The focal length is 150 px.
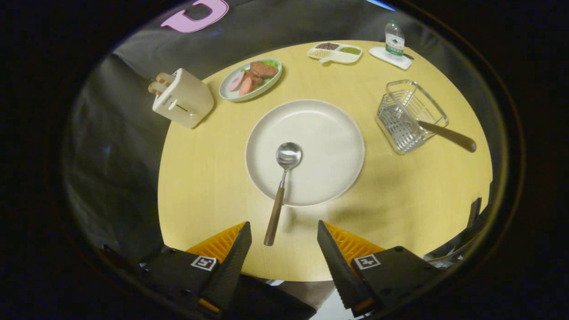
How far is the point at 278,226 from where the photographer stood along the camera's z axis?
0.783 ft

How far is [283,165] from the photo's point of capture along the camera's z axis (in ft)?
0.866

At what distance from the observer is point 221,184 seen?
0.305 meters

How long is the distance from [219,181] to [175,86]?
0.315 m

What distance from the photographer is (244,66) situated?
0.421 metres

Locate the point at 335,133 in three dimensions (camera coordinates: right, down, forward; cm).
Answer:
(9.2, -5.6, 25.9)

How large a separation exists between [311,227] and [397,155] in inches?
8.20

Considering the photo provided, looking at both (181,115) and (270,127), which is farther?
(181,115)

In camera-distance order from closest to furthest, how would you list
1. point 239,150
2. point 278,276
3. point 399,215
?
point 399,215
point 278,276
point 239,150

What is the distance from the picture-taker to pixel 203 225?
0.289 metres

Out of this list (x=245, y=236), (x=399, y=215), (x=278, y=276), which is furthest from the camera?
(x=278, y=276)

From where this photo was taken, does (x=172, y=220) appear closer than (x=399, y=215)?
No

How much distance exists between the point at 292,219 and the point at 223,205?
151mm

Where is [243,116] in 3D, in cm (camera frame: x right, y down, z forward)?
(-10.3, -12.6, 35.8)

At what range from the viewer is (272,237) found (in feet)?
0.604

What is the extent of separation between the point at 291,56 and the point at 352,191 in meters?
0.529

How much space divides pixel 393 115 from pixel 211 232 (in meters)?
0.442

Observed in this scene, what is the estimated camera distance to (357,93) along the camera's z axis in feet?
0.926

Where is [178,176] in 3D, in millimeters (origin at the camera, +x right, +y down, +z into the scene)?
(-319, 54, 369)

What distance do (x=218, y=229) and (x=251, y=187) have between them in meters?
0.137

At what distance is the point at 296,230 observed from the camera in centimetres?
22.6

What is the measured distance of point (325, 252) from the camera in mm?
100
